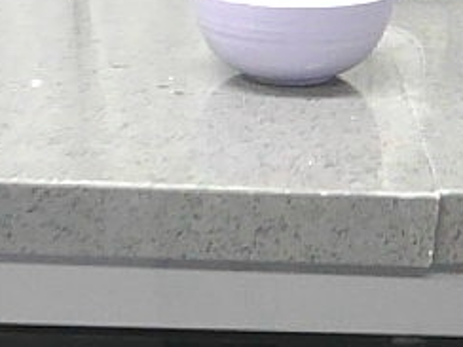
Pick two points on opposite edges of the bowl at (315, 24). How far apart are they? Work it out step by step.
Real size ≈ 11.4 cm
Endpoints: (200, 24), (386, 24)
Apparent size = 386 - 200 = 186 px
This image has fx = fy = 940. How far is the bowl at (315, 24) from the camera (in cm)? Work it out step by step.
Distance = focal length * real size / apparent size = 940 * 11.4 / 186 = 57.6 cm
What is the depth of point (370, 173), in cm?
47.5
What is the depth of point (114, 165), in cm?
47.8
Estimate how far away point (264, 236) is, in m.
0.47
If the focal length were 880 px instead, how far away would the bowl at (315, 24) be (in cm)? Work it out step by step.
Distance = focal length * real size / apparent size = 880 * 11.4 / 186 = 53.9 cm
